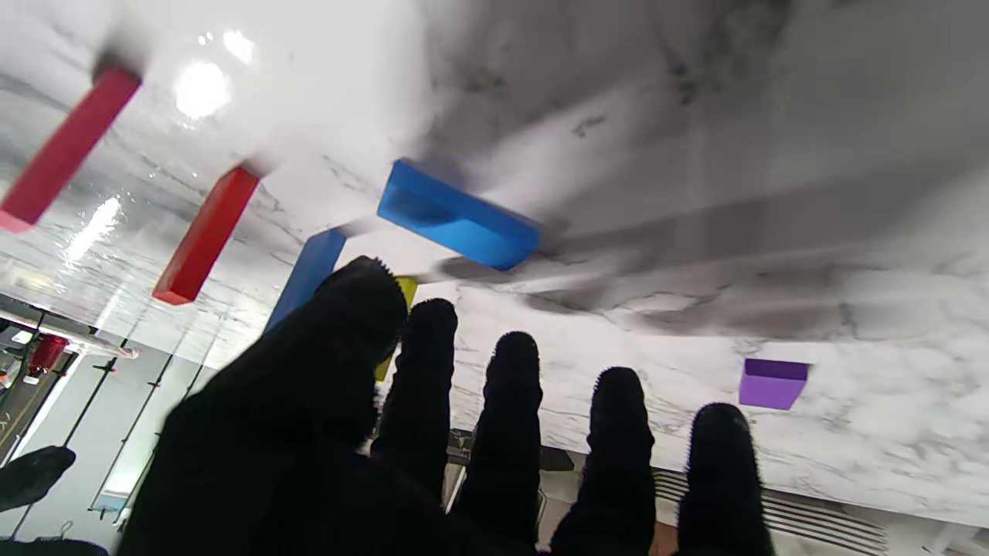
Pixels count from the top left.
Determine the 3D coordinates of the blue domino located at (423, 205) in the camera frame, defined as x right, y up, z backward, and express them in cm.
(-1.7, 2.4, -11.4)

